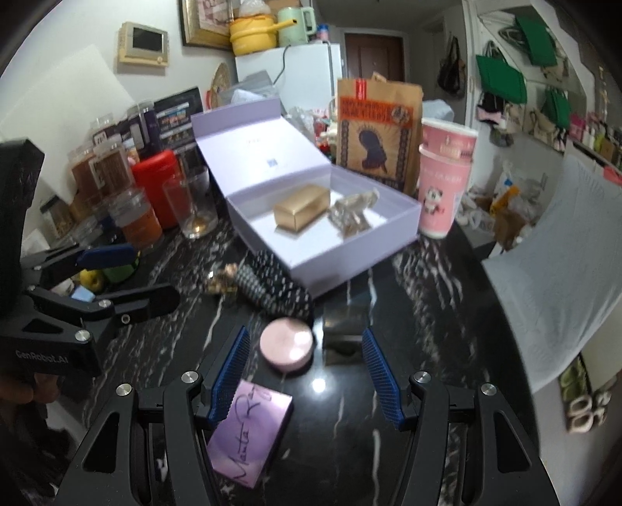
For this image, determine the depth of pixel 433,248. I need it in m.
Approximately 0.328 metres
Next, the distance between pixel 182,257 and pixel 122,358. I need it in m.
Approximately 0.193 metres
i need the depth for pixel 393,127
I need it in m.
Approximately 0.341 metres
